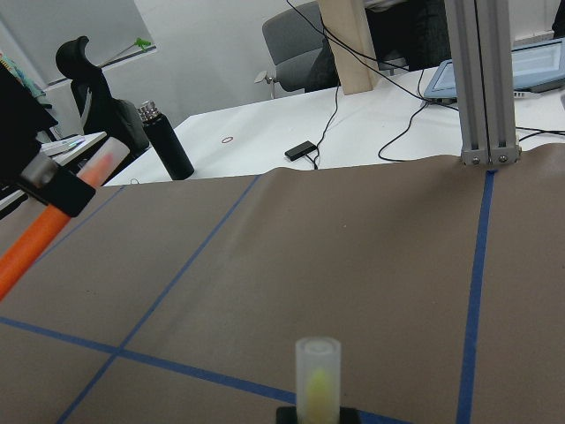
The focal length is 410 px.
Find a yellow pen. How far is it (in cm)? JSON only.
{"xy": [318, 381], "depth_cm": 14.3}
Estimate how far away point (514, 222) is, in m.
0.454
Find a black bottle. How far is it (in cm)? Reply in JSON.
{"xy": [172, 150], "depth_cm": 112.4}
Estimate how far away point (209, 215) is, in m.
0.719
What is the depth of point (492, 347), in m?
0.349
